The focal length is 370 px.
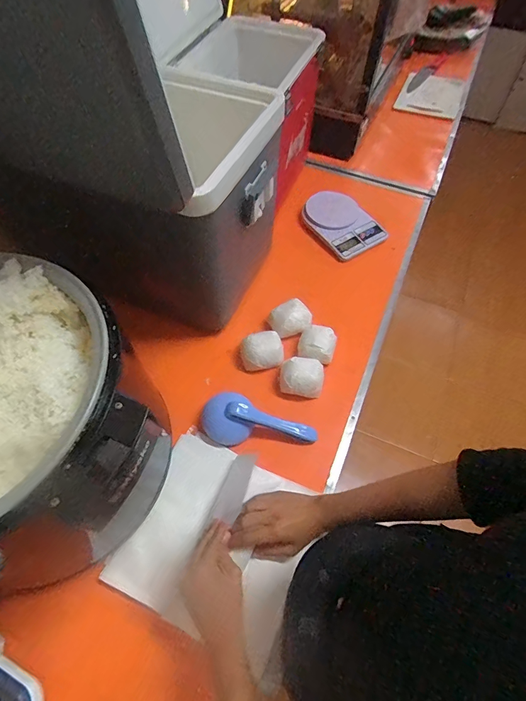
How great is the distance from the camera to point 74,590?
0.548 meters

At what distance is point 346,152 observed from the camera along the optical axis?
1.144 meters

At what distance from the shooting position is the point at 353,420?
2.337 ft

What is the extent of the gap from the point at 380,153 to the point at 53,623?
1336 mm

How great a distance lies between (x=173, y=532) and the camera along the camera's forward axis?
2.000ft

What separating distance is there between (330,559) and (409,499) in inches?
5.11

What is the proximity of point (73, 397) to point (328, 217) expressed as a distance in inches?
30.33

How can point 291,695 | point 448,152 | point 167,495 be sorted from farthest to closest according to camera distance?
point 448,152, point 167,495, point 291,695

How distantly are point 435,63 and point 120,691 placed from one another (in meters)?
2.171

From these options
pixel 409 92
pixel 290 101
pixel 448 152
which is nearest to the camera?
pixel 290 101

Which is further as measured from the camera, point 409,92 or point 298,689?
point 409,92

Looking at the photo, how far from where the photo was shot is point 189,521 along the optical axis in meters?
0.626

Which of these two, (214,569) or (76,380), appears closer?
(76,380)

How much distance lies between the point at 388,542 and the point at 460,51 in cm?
190.6

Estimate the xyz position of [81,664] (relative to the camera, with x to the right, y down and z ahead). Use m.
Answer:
(-0.254, 0.440, 0.519)

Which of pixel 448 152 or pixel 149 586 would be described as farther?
pixel 448 152

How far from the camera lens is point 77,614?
0.539 meters

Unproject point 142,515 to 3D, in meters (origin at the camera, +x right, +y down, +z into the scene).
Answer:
(-0.196, 0.268, 0.604)

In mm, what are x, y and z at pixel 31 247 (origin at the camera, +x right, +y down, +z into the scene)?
(-478, -212, 764)

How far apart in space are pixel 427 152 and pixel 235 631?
136.3cm

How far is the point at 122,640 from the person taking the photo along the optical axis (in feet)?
1.796

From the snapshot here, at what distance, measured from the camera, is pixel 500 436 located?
1.681 metres

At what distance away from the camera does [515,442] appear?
67.06 inches
